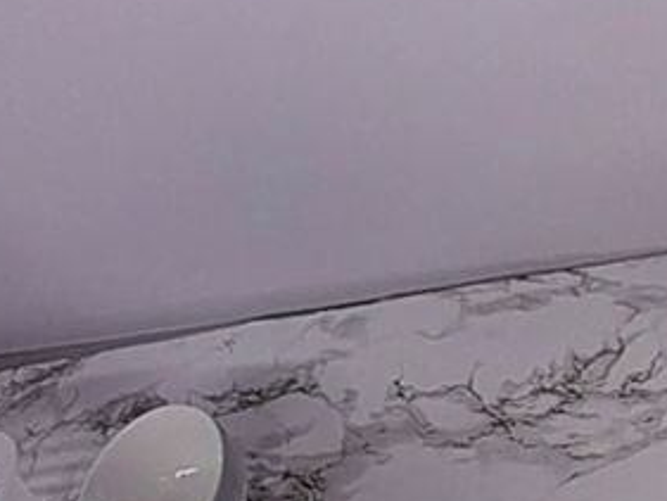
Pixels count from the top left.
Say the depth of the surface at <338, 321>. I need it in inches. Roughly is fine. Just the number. 23
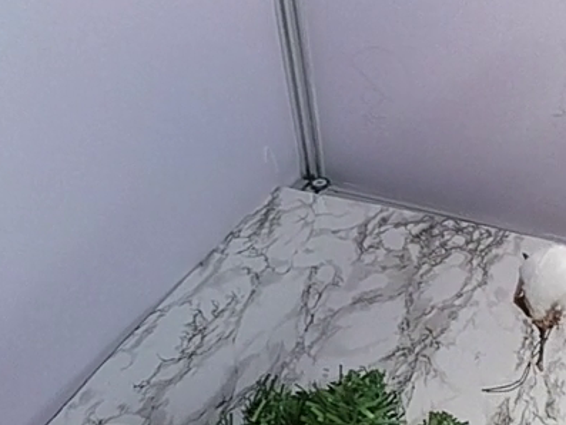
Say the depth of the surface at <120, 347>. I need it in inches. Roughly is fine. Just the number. 25
